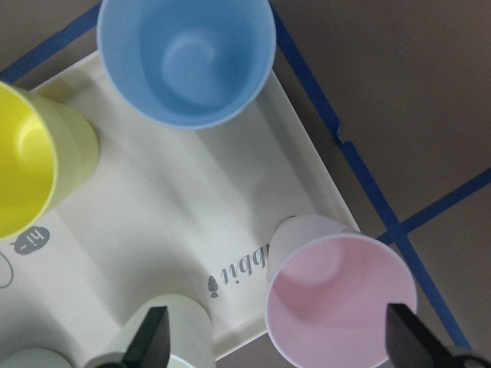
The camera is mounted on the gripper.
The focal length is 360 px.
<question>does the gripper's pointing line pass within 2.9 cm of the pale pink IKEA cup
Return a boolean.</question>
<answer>false</answer>
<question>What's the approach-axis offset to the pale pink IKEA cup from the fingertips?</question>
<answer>9.8 cm</answer>
